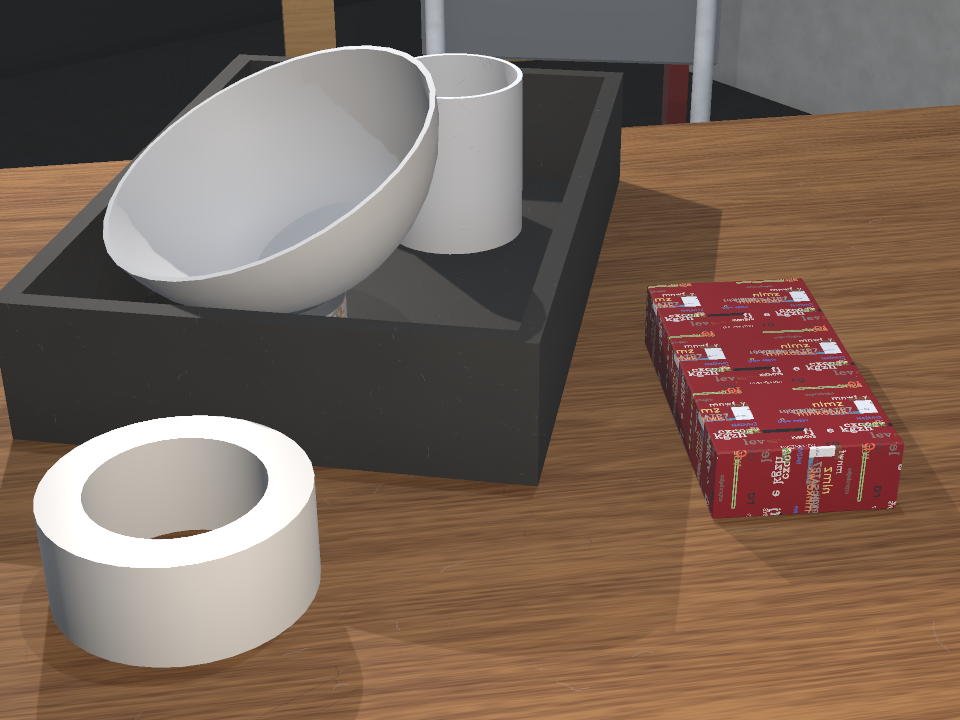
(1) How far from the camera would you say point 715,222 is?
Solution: 99.7 cm
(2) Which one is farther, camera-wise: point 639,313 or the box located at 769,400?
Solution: Point 639,313
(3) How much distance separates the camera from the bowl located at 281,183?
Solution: 86.7 cm
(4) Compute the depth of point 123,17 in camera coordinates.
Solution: 412.7 cm
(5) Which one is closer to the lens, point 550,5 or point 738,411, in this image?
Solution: Point 738,411
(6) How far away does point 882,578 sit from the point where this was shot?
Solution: 66.7 cm
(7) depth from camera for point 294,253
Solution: 71.8 cm
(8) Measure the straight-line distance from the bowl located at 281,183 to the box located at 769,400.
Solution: 30.3 cm
